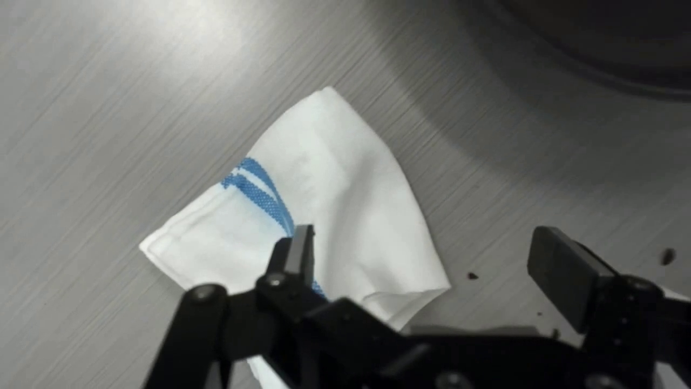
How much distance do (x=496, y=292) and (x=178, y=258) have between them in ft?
0.711

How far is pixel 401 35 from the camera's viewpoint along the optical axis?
0.251 metres

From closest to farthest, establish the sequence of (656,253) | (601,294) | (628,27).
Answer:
(601,294), (628,27), (656,253)

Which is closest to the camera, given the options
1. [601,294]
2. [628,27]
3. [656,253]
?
[601,294]

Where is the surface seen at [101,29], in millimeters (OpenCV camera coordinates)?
(-154, -105, 250)

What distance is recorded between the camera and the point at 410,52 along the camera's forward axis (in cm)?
25.2

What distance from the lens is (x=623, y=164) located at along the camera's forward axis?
0.263 m

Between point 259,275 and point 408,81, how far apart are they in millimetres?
160

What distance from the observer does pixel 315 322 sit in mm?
91

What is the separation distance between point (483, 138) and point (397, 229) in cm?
8.3

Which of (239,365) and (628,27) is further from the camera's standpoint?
(239,365)

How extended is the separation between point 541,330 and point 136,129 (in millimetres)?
310

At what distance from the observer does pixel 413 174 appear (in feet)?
0.869

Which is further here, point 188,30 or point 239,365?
point 239,365

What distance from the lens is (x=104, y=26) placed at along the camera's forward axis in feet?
0.820

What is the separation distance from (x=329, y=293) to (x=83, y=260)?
17.3 cm

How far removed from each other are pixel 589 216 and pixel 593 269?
0.165 meters

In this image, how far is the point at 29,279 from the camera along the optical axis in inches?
10.88

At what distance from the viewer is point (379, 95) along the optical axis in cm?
25.7

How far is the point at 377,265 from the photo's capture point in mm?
271

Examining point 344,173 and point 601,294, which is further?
point 344,173

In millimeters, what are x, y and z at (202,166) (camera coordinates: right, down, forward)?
(-96, -20, 264)

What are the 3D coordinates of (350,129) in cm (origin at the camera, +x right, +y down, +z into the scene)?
(0.3, -4.2, 25.2)
